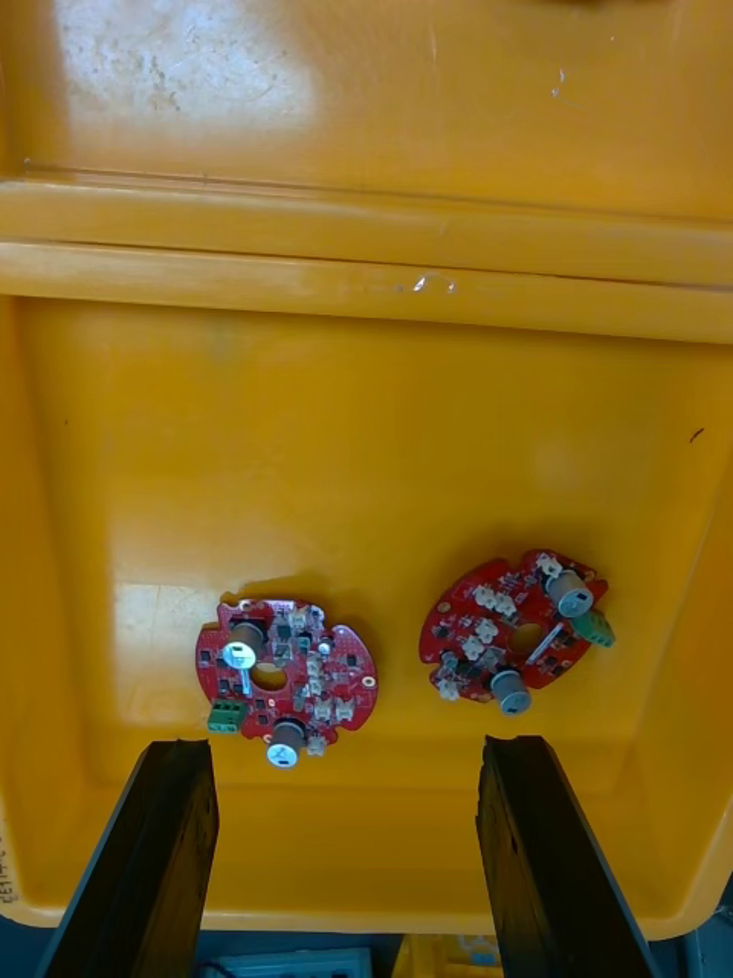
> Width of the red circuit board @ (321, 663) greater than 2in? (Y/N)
Y.
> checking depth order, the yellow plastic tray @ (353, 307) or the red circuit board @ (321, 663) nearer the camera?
yellow plastic tray
